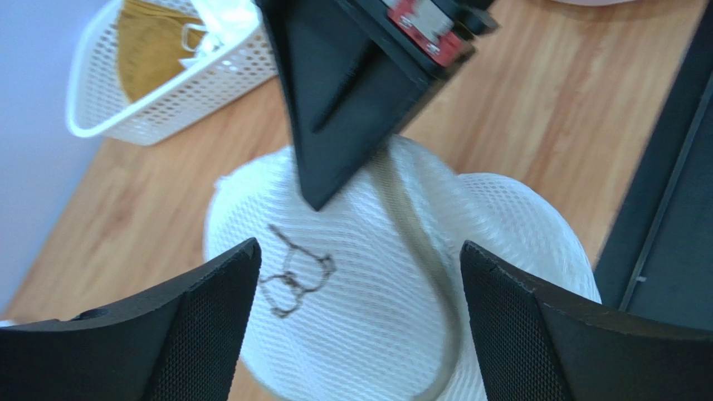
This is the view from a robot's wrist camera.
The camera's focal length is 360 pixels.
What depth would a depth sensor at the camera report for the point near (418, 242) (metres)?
0.151 m
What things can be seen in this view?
There is a white item with a tan strip and a dark printed design, a white basket with things in it, a black device with a red part, dark gripper fingers and a wooden surface.
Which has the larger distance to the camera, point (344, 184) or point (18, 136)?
point (18, 136)
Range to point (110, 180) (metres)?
0.556 m
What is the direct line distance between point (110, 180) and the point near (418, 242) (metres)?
0.582 m
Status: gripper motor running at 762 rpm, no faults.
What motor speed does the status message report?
762 rpm
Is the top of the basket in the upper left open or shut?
Open
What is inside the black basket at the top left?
The basket at the top left is white, not black, and it holds a brown item and something white.
